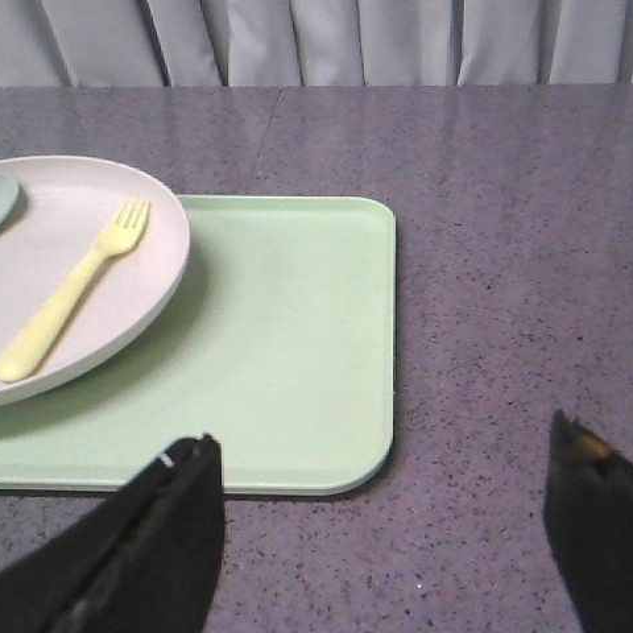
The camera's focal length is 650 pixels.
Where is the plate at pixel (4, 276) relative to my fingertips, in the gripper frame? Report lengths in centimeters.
25.2 to the left, 6.9 down and 32.2 forward
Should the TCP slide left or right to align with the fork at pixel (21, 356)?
left
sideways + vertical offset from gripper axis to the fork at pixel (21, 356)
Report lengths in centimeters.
20.8 to the left and 9.5 down
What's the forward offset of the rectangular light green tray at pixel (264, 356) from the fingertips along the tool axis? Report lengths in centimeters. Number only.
25.0
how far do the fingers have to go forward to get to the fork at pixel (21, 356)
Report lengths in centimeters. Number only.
24.9
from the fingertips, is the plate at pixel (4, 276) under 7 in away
no
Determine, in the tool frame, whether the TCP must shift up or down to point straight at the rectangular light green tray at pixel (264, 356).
down
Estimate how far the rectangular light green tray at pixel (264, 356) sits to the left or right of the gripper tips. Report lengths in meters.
0.066 to the left
